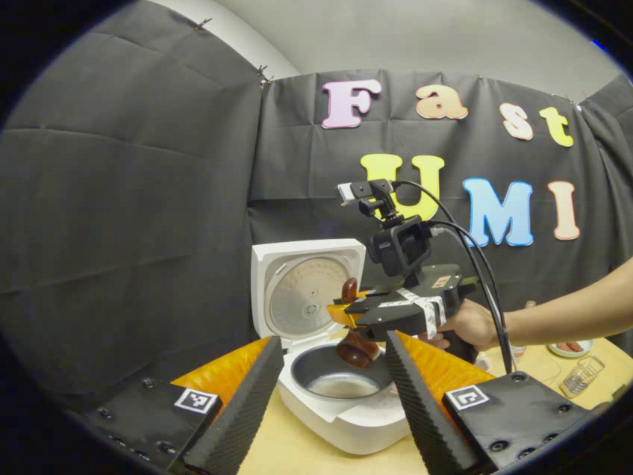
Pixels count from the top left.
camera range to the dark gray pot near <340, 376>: 49.0 centimetres.
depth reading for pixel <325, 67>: 204.4 centimetres.
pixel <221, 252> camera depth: 89.6 centimetres.
